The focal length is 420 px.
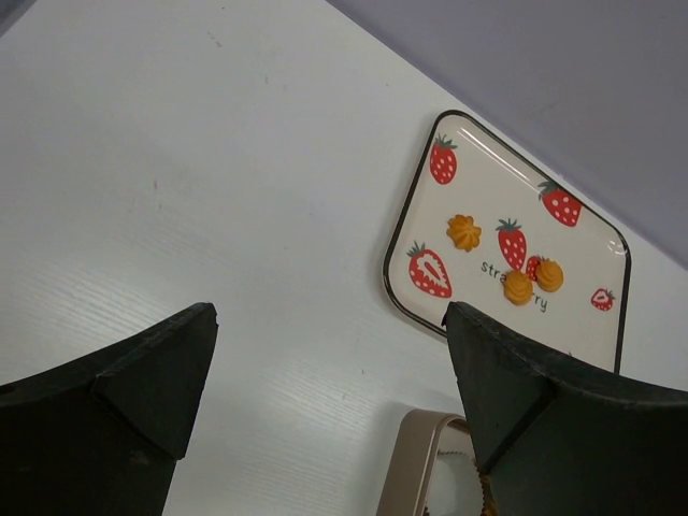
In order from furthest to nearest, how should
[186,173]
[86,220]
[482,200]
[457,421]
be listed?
[482,200] > [457,421] > [186,173] > [86,220]

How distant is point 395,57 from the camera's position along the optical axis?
49.1 cm

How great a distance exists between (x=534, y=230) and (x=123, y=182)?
45.9cm

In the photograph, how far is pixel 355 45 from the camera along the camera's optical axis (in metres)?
0.470

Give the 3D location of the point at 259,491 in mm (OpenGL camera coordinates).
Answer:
(-69, -180, -329)

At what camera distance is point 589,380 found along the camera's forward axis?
78 millimetres

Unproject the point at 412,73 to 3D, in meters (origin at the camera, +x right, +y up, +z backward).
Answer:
(0.078, 0.226, -0.498)

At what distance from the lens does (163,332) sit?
11.1 cm

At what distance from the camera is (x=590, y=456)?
64mm

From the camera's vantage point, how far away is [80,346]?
29.9cm

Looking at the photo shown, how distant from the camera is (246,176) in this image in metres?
0.382

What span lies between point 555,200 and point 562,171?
5.4 centimetres

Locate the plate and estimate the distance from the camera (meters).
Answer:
(602,333), 0.541 meters

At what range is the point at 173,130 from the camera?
363 millimetres

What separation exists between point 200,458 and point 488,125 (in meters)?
0.496

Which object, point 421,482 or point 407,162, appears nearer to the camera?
point 421,482

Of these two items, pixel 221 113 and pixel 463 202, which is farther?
pixel 463 202

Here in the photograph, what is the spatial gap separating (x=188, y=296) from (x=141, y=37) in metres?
0.235
